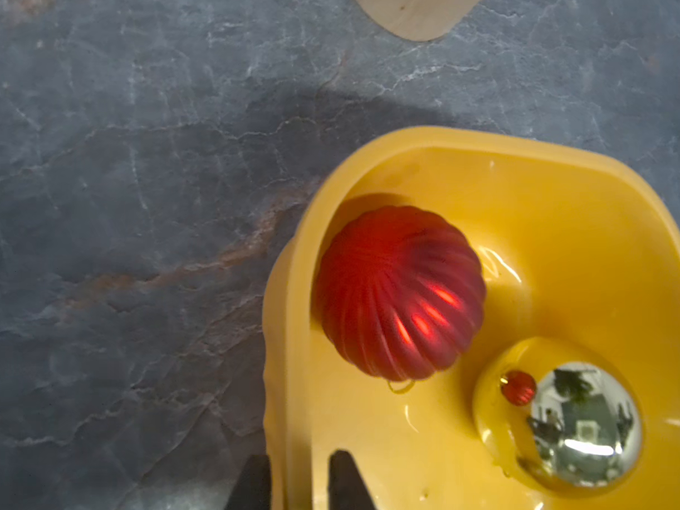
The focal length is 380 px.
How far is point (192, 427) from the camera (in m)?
0.134
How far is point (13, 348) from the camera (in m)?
0.118
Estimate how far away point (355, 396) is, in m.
0.150
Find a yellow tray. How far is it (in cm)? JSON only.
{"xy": [570, 229], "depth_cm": 15.0}
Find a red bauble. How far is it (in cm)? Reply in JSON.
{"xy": [399, 280], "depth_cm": 11.5}
